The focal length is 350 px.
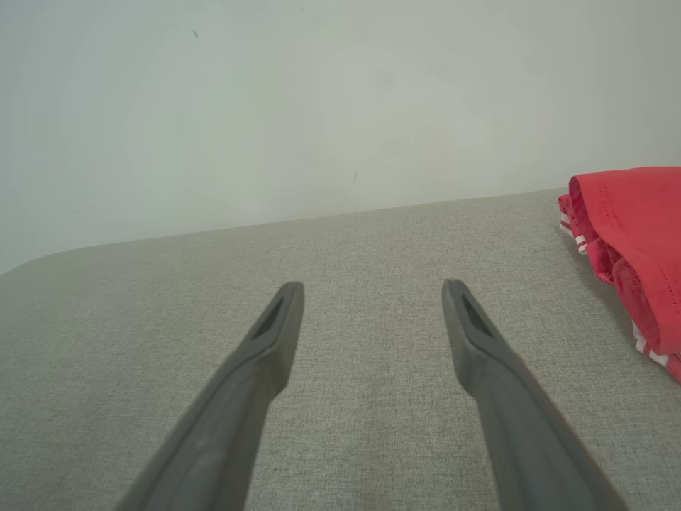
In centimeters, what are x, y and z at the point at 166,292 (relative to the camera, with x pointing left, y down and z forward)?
(17.1, 3.8, 36.3)

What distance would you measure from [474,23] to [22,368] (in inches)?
24.33

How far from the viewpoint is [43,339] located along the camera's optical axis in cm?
34.5

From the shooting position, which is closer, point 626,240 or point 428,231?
point 626,240

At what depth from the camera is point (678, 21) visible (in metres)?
0.40

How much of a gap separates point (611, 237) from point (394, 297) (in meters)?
0.16

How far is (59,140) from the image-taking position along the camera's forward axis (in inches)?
25.78

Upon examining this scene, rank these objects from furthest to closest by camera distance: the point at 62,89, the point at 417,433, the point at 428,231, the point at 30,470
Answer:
the point at 62,89 > the point at 428,231 > the point at 30,470 > the point at 417,433

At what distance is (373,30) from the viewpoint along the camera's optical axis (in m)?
0.48

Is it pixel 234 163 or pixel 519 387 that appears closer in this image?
pixel 519 387

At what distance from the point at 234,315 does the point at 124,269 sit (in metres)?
0.22

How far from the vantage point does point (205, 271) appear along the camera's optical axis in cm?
38.3

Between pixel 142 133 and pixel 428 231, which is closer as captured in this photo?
pixel 428 231

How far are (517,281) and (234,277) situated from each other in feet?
0.86

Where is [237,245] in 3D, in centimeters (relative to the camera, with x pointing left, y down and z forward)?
(12.0, -1.0, 43.0)

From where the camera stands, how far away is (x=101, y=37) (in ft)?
1.83

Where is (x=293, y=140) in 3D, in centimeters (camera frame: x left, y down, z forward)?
(7.3, -18.1, 58.2)

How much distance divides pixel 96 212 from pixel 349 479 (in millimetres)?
746

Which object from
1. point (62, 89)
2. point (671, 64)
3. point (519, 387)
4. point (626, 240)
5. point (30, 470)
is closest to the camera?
point (519, 387)

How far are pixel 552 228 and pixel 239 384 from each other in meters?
0.33

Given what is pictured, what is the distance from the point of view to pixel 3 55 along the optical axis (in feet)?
1.95

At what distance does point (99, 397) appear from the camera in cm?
26.1

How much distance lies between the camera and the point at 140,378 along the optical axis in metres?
0.27
